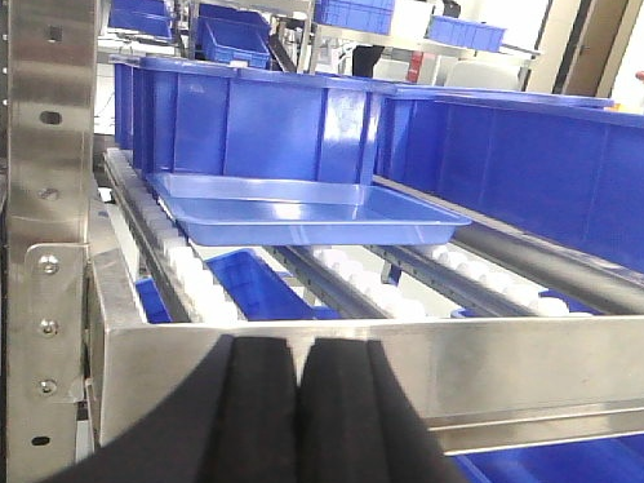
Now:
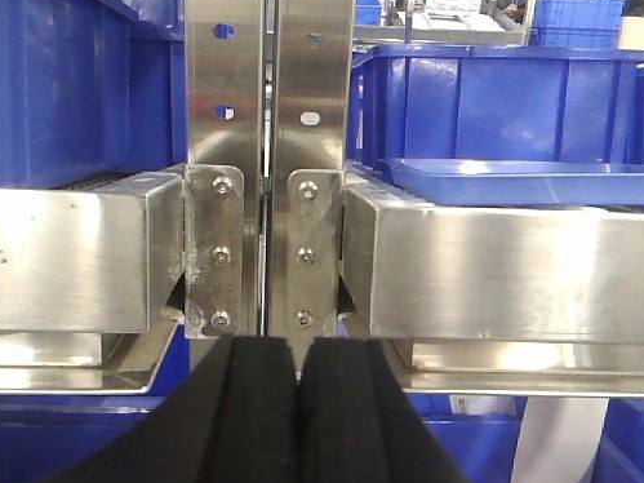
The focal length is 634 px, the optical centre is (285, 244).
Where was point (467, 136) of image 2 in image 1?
[235, 152]
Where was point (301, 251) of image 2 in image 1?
[42, 323]
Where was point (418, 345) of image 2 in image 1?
hidden
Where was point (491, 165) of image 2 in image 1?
[246, 207]
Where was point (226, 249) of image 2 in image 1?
out of view
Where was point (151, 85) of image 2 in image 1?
out of view
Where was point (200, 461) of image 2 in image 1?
on the gripper
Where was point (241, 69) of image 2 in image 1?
out of view
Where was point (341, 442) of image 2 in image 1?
on the gripper
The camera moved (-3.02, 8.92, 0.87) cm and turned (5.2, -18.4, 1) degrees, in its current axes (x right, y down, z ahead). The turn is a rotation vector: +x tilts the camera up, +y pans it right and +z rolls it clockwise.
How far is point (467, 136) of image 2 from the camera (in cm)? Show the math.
Match in image 1: (235, 152)
Lens distortion: small
With the camera's turn undone = (235, 152) rotated by (-5.2, 18.4, -1) degrees = (440, 208)
Disparity in y = 208 - 136 = 72 px
Pixels from centre = 208 - 244 = -36 px
Depth = (focal length × move down - pixels from centre × move ahead) / disparity = (634 × 8.92 - (-36) × 0.87) / 72 = (5655.28 - (-31.32)) / 72 = 5686.6 / 72 = 79.0 cm
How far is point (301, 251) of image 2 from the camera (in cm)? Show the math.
Match in image 1: (42, 323)
Lens distortion: small
With the camera's turn undone = (42, 323) rotated by (-5.2, 18.4, -1) degrees = (257, 378)
Disparity in y = 378 - 251 = 127 px
Pixels from centre = 378 - 244 = 134 px
Depth = (focal length × move down - pixels from centre × move ahead) / disparity = (634 × 8.92 - 134 × 0.87) / 127 = (5655.28 - 116.58) / 127 = 5538.7 / 127 = 43.6 cm
